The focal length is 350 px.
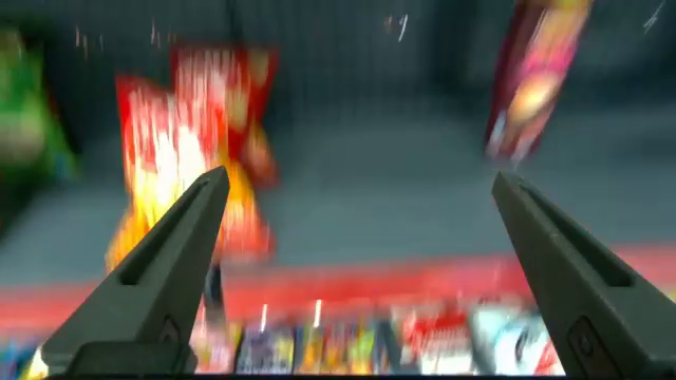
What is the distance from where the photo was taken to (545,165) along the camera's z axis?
17.47 inches

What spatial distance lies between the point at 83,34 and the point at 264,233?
0.36 m

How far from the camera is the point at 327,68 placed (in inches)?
19.10

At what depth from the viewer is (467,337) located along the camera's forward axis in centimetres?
63.7

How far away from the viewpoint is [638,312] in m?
0.07

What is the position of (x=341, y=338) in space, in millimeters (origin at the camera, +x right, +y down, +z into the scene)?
(12, 260, 641)

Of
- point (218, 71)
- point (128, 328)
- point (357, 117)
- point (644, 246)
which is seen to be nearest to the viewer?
point (128, 328)

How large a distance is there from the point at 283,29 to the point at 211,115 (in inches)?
7.20

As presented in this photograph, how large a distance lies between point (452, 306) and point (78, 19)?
21.24 inches

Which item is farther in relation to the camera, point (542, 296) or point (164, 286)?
point (542, 296)

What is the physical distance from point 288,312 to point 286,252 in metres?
0.06

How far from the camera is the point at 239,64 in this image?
0.43m

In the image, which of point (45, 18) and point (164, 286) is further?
point (45, 18)

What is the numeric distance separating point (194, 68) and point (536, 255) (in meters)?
0.43

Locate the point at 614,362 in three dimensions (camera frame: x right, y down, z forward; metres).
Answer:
(0.059, 0.035, 0.073)

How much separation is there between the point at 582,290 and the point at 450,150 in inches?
16.46

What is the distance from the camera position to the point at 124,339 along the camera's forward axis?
0.217 ft

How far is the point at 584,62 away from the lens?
1.694 feet

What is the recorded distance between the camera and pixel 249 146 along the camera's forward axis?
0.40 metres

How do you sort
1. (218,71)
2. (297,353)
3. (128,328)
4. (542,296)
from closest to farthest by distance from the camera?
(128,328) → (542,296) → (218,71) → (297,353)

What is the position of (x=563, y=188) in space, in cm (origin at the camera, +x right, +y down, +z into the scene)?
(26.5, -1.0, 40.4)

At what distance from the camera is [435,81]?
1.681ft
